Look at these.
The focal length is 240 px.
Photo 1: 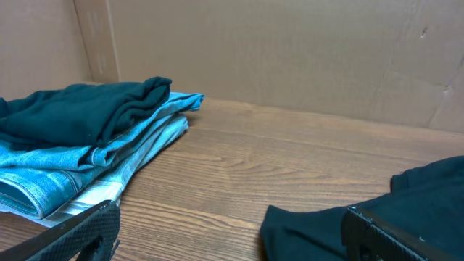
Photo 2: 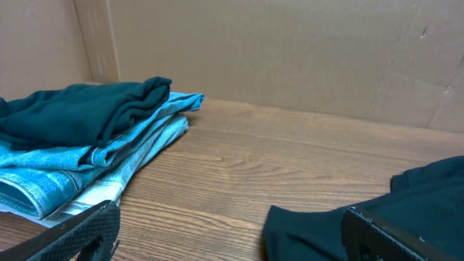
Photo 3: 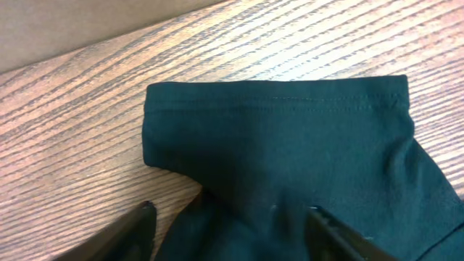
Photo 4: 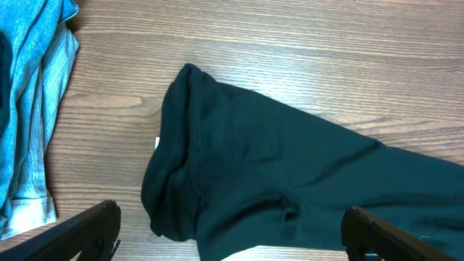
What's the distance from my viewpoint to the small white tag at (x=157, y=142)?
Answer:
around 0.33m
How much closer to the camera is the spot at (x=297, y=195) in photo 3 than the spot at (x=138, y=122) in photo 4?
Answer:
0.19m
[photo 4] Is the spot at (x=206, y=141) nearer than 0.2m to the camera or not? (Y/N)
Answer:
N
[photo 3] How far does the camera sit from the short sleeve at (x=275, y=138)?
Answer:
around 0.14m
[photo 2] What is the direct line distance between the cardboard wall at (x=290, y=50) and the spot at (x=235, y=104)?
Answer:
around 0.19m
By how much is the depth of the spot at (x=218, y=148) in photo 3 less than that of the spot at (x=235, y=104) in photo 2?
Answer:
0.48m
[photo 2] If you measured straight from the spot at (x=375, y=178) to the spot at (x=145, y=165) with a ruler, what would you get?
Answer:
around 0.38m
